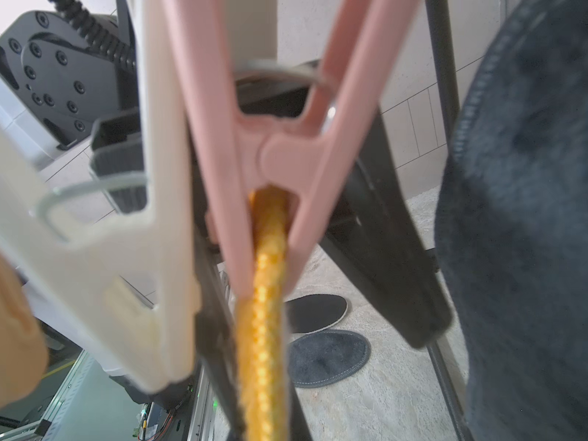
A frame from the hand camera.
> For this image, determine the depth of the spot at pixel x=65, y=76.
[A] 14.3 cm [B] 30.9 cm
[A] 14.3 cm
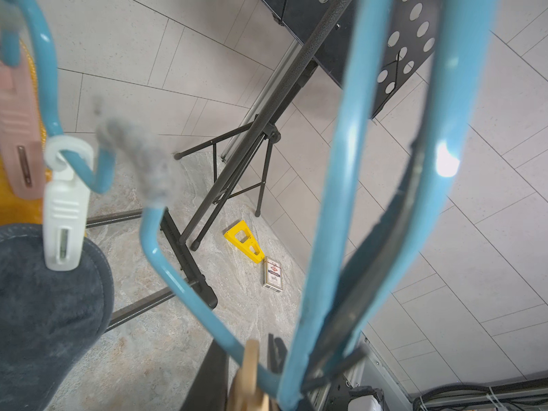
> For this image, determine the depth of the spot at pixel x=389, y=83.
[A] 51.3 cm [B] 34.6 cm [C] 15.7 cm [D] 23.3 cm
[A] 51.3 cm
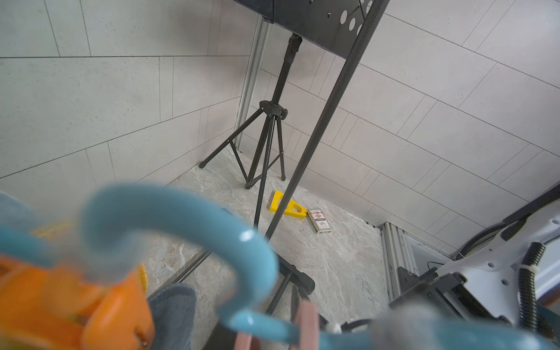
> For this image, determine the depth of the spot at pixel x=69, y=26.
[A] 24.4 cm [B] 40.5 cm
[A] 24.4 cm
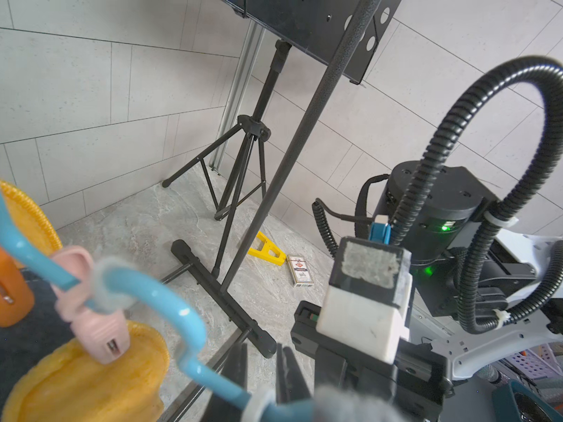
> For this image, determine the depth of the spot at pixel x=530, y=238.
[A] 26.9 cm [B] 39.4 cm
[A] 26.9 cm
